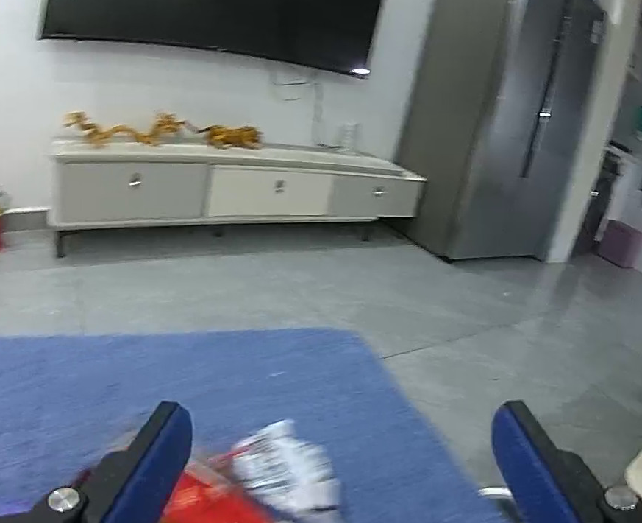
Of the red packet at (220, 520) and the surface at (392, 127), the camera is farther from the surface at (392, 127).
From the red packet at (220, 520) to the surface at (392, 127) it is 2.47 meters.
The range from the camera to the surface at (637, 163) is 3.29 meters.
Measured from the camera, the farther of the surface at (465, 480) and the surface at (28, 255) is the surface at (28, 255).
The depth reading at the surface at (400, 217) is 2.56 meters.
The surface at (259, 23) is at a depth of 1.78 meters.
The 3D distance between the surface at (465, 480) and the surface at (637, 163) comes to 4.12 meters.
